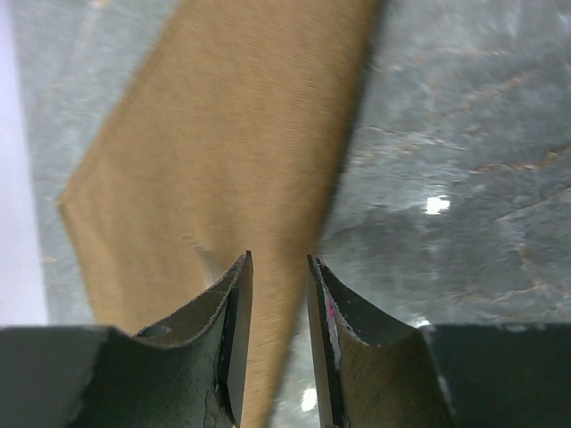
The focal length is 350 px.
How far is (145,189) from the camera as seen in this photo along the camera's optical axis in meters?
0.262

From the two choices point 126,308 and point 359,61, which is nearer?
point 359,61

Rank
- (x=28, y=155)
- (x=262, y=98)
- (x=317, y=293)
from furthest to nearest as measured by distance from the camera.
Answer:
(x=28, y=155)
(x=262, y=98)
(x=317, y=293)

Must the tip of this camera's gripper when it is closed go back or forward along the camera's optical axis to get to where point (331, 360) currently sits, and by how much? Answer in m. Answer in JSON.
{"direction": "back", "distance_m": 0.077}

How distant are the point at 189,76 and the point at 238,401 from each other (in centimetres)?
18.3

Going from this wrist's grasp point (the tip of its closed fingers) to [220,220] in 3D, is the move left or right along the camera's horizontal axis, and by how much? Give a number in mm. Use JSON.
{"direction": "left", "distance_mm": 36}

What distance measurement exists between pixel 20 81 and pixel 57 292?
0.272 m

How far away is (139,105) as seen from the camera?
25.4 centimetres

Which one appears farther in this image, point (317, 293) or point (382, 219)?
point (382, 219)

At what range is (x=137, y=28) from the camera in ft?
0.800

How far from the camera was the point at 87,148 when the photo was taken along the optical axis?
326 millimetres

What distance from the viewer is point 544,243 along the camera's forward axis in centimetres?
10.9

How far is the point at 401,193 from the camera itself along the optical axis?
13.6cm

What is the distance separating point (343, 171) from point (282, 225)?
4.3cm

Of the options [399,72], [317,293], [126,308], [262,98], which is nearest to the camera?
[317,293]

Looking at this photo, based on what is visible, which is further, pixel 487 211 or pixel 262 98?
pixel 262 98

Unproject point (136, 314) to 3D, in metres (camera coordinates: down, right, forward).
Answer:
(0.086, -0.127, 0.301)

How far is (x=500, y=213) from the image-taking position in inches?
4.54

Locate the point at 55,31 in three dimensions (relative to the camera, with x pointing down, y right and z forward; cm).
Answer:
(-18.1, -22.6, 34.1)

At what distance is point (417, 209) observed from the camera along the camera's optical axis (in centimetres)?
13.3

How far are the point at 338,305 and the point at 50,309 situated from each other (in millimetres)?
533

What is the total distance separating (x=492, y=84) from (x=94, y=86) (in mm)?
309

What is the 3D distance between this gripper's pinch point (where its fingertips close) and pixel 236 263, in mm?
22

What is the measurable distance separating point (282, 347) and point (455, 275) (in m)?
0.100

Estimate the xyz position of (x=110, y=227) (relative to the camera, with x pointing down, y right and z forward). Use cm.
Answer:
(1.2, -15.7, 31.4)

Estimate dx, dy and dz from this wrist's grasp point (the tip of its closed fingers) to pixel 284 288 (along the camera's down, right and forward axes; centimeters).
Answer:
(1.7, 0.2, 3.2)

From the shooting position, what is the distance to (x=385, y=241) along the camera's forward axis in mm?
143
